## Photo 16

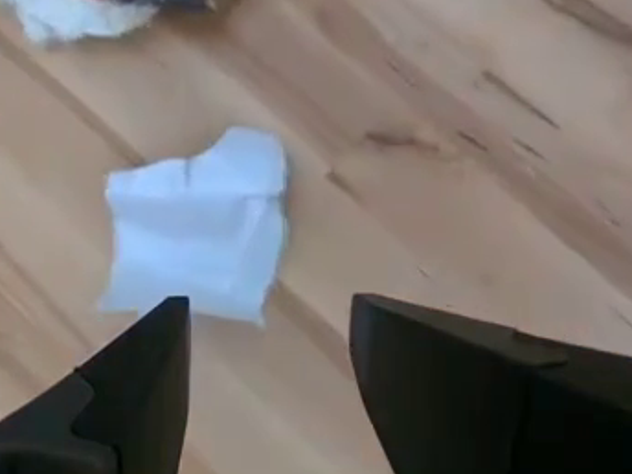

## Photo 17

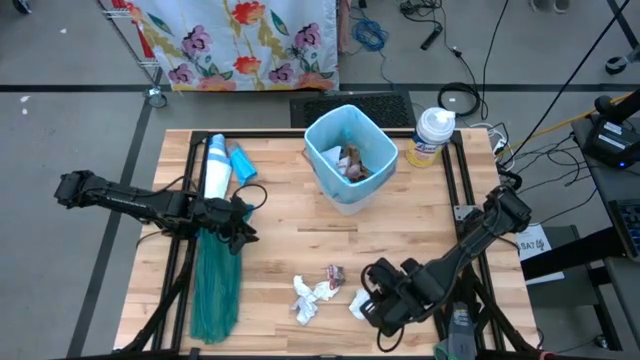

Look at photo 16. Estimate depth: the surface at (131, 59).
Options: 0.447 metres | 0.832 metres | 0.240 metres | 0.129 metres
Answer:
0.240 metres
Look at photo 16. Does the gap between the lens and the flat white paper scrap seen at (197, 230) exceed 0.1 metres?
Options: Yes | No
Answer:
Yes
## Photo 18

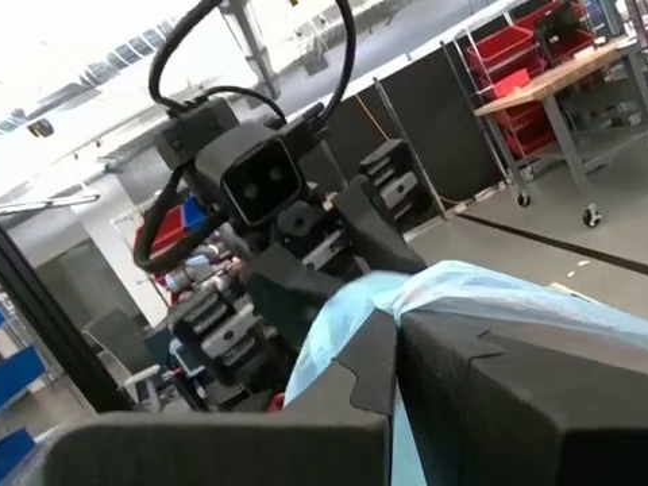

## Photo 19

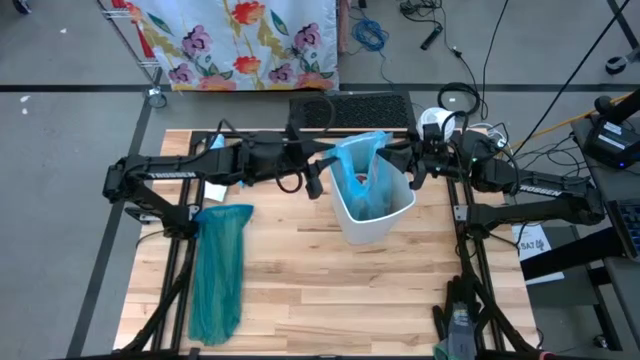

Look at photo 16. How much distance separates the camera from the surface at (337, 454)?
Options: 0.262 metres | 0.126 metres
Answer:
0.262 metres
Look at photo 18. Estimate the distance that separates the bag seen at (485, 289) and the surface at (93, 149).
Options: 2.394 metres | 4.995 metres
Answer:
4.995 metres
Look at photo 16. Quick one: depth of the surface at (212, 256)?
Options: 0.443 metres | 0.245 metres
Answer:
0.245 metres
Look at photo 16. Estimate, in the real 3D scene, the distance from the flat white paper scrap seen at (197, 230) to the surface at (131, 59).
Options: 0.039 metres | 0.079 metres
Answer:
0.079 metres
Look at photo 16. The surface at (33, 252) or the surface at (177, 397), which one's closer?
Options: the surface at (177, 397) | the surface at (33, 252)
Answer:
the surface at (177, 397)
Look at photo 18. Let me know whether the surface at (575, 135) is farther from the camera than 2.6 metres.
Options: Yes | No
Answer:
Yes
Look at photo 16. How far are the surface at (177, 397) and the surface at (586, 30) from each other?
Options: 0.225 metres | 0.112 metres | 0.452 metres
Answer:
0.225 metres
